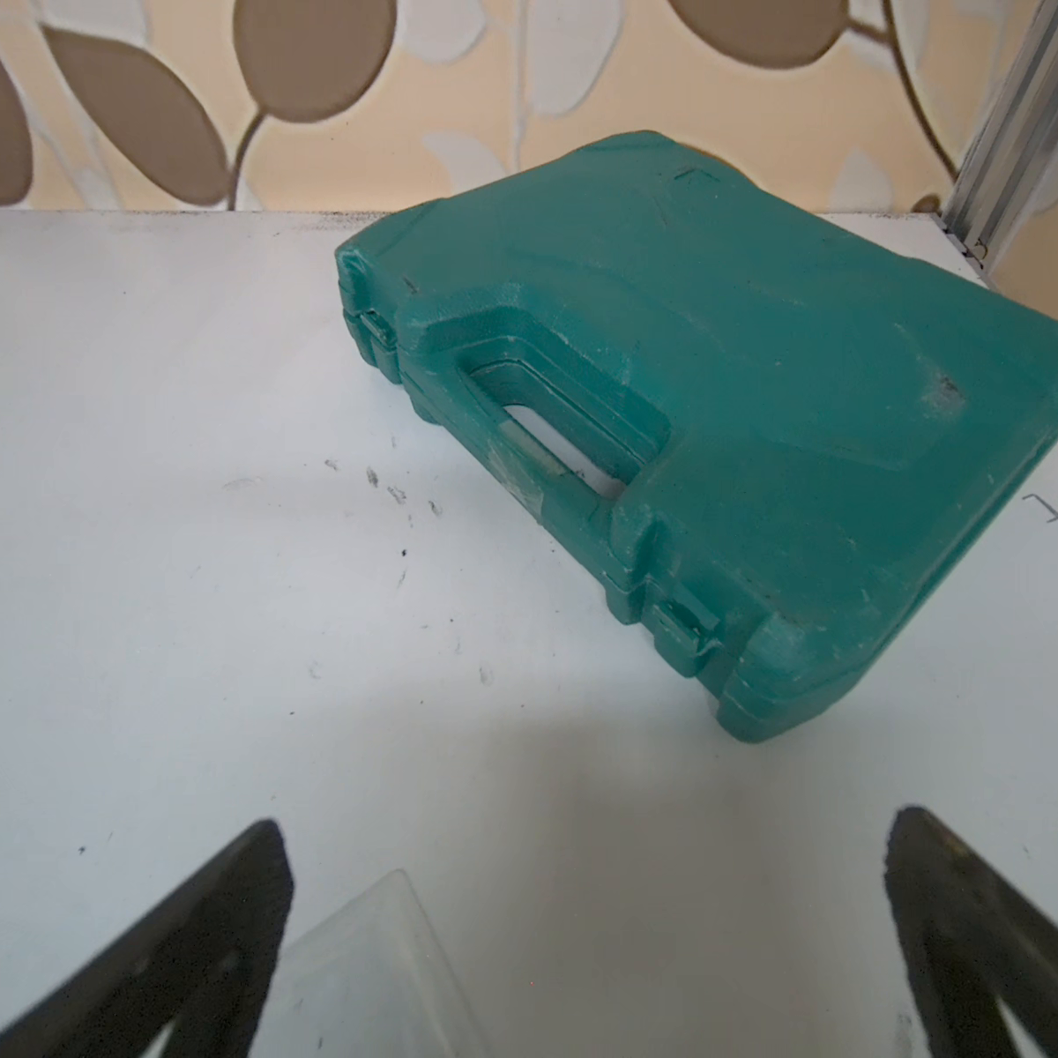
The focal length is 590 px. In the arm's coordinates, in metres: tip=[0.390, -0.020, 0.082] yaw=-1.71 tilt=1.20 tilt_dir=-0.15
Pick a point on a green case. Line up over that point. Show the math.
Green case: at (819, 402)
Spot straight below the gripper: (574, 941)
Gap right in the picture ≈ 0.075 m
Gap up in the picture ≈ 0.126 m
Picture right, in the arm's axes = (cos(yaw), sin(yaw)) = (cos(-1.71), sin(-1.71)) = (-0.139, -0.990)
Picture up, in the arm's axes = (-sin(yaw), cos(yaw)) = (0.990, -0.139)
Move = gap right × picture right + gap up × picture up = 0.075 × (-0.139, -0.990) + 0.126 × (0.990, -0.139) = (0.114, -0.092) m
Goal = tip + move = (0.390, -0.020) + (0.114, -0.092) = (0.504, -0.112) m
Length of the move = √(0.114² + (-0.092)²) = 0.146 m
Already lined up (within 0.02 m)? 0.146 ≥ 0.02, so no
